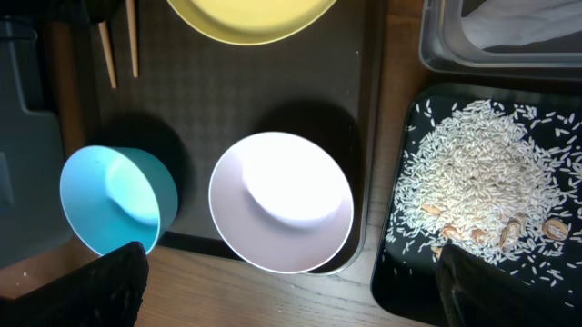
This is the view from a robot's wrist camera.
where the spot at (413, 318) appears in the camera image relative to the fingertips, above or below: below
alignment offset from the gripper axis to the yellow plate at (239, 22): left: 44 millimeters / up: 76 millimeters
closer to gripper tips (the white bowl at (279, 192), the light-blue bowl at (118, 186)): the white bowl
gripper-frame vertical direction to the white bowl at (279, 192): down
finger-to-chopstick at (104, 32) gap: 315 millimeters
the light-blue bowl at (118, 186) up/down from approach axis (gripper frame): down: 93 millimeters
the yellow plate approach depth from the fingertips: 210 millimeters
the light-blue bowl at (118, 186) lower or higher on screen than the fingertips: higher
